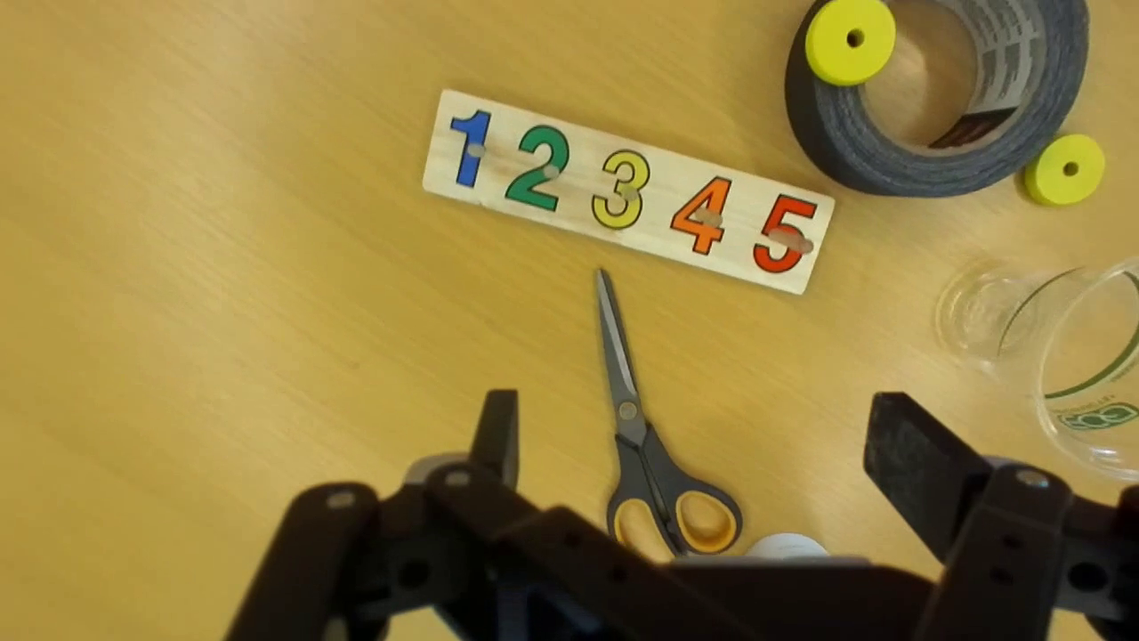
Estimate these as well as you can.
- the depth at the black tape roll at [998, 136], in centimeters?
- 30 centimetres
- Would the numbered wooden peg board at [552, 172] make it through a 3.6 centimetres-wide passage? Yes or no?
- no
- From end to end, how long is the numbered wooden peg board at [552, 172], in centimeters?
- 21 centimetres
